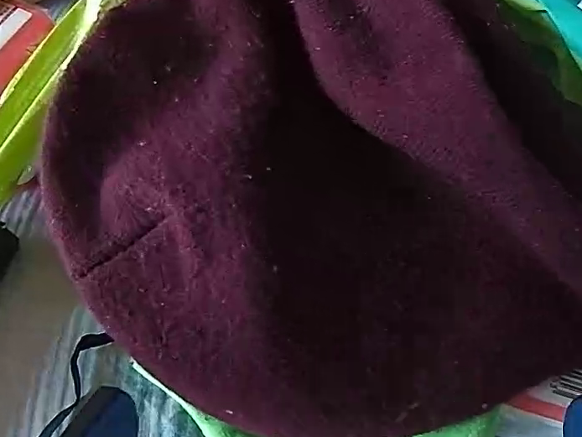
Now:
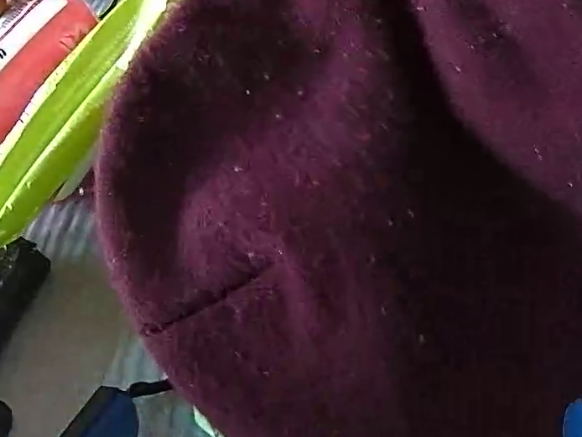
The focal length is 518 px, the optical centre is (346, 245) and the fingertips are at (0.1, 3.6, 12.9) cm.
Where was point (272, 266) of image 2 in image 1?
[165, 218]
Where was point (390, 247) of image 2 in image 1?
[248, 196]
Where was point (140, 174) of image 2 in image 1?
[72, 153]
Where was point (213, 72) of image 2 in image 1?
[127, 68]
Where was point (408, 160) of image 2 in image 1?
[270, 128]
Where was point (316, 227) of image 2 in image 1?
[195, 185]
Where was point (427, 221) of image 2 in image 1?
[284, 176]
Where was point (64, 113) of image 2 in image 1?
[21, 110]
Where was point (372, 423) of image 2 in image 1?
[256, 350]
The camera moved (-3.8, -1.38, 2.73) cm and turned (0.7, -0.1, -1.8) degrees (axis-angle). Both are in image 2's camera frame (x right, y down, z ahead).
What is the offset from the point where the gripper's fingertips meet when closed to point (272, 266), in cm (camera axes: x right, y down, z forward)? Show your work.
Match in image 1: (165, 218)
Lens distortion: too large to triangulate
Depth by eye ≈ 13.0 cm
Right of the camera = (x - centre x) * depth / focal length = (272 - 346) * 13.0 / 518 = -1.9 cm
Down from the camera = (y - centre y) * depth / focal length = (266 - 245) * 13.0 / 518 = 0.5 cm
From the fingertips = (right, down, depth) - fingertips = (-1.9, 0.5, 13.0) - (0.1, 3.6, 12.9) = (-2.0, -3.1, 0.1) cm
Between the fingers? no
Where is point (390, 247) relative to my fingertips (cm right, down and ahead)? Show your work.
Match in image 1: (248, 196)
Lens distortion: small
Corrected for the turn = (248, 196) rotated by (-0.7, 0.1, 1.8) degrees = (251, 199)
Shift in x = 251 - 390 = -139 px
Pixels from centre = 251 - 346 = -95 px
Depth = (focal length * move right - pixels from centre * move ahead) / shift = (518 * (-3.8) - (-95) * 2.73) / (-139) = (-1968.4 - (-259.35)) / (-139) = -1709.05 / (-139) = 12.3 cm
Right of the camera = (x - centre x) * depth / focal length = (390 - 346) * 12.3 / 518 = 1.0 cm
Down from the camera = (y - centre y) * depth / focal length = (247 - 245) * 12.3 / 518 = 0.0 cm
From the fingertips = (right, down, depth) - fingertips = (1.0, 0.0, 12.3) - (0.1, 3.6, 12.9) = (0.9, -3.6, -0.6) cm
Between the fingers? no
